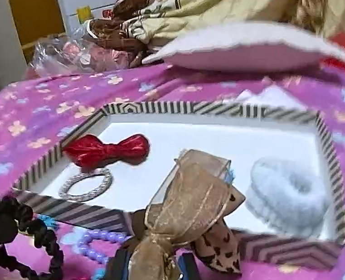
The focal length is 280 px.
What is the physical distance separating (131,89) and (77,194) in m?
0.35

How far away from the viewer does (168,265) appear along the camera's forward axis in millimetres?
101

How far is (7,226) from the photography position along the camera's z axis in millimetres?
149

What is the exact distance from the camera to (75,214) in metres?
0.24

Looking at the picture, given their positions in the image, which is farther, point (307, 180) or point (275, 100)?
point (275, 100)

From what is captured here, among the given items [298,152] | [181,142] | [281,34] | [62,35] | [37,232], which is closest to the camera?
[37,232]

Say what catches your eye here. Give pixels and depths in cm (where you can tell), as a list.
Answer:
- gold-ribbon leopard bow (191, 196): 12.5 cm
- hair tie (41, 241)

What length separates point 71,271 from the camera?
0.20 meters

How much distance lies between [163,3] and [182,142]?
2.755 feet

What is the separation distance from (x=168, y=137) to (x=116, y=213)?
18.5 cm

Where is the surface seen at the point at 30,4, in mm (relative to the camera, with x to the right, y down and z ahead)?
(-728, -772, 1230)

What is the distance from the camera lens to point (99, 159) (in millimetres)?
332

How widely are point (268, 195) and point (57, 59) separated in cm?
91.7

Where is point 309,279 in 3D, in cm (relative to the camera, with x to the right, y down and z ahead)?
(10.8, 10.0, 17.3)

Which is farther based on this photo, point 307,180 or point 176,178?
point 307,180

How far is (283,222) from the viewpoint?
208 millimetres

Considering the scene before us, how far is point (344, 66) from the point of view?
0.60 meters

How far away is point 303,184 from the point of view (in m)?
0.20
